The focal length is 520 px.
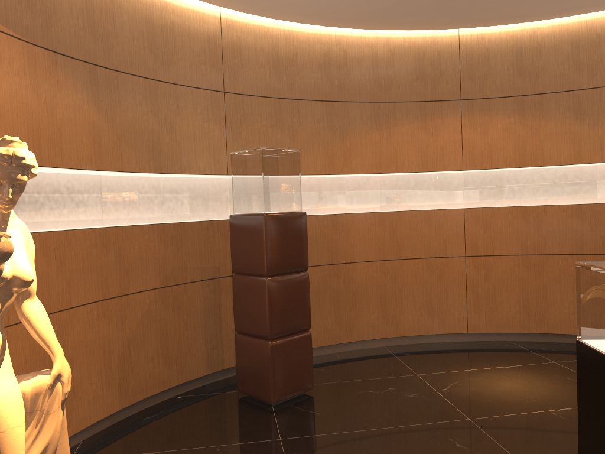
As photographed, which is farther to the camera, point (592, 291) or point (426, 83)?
point (426, 83)

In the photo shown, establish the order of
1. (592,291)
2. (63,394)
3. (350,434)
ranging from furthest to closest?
(350,434)
(592,291)
(63,394)

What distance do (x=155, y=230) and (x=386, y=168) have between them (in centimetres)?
254

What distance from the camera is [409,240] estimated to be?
220 inches

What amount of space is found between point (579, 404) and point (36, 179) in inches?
127

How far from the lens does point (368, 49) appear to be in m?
5.45

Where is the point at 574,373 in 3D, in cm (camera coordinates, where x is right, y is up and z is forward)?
(236, -127, 454)

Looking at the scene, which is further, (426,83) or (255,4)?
(426,83)

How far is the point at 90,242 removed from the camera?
3.62 meters

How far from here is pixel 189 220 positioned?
446 cm

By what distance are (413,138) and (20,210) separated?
152 inches

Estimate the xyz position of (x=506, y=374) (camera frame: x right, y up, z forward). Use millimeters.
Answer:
(1780, -1289, 4582)

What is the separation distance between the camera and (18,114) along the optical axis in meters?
3.08

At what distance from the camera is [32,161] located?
193 cm

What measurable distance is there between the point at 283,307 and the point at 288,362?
0.44 m

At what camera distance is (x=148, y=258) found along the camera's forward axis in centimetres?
411

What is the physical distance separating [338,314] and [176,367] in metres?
1.80

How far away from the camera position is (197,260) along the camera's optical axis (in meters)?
4.51

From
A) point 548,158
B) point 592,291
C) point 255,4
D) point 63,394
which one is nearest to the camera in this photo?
point 63,394

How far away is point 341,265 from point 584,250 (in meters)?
2.47

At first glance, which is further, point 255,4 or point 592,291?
point 255,4

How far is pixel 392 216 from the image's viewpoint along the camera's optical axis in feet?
18.2

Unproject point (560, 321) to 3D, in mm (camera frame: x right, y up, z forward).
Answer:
(2684, -981, 5453)
